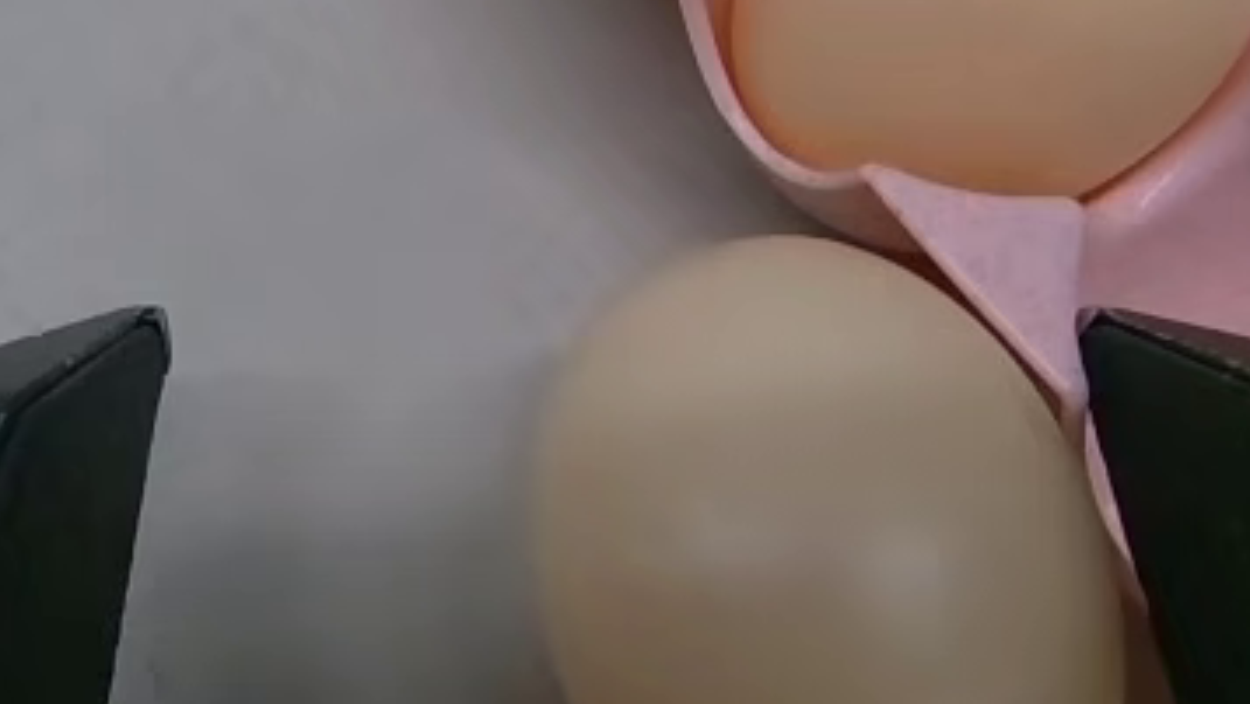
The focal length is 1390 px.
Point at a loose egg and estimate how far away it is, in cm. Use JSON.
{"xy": [835, 583], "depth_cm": 8.1}
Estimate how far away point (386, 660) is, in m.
0.107
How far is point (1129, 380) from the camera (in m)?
0.092
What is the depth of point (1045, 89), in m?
0.103
